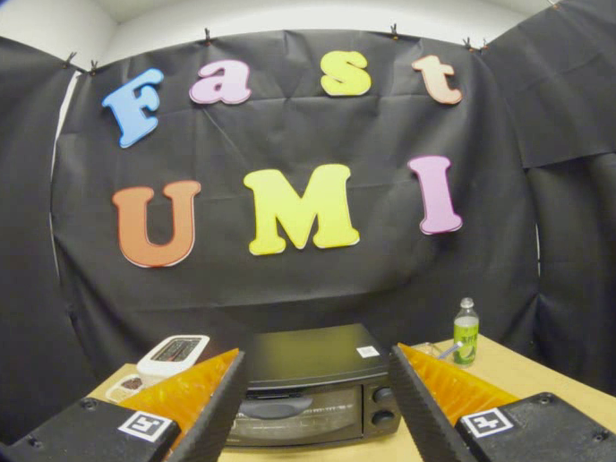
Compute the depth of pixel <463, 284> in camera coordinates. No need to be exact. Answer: The camera is separated from pixel <463, 284> by 91 centimeters.
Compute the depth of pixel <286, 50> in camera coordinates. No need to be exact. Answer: The camera is separated from pixel <286, 50> by 106 centimeters.
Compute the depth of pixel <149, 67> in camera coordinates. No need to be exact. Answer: The camera is separated from pixel <149, 67> by 100 centimeters.
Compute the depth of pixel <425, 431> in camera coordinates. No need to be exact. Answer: The camera is separated from pixel <425, 431> by 7 centimeters.
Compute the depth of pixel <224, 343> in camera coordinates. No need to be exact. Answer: The camera is separated from pixel <224, 343> by 81 centimeters.
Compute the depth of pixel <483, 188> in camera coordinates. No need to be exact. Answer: The camera is separated from pixel <483, 188> by 99 centimeters.
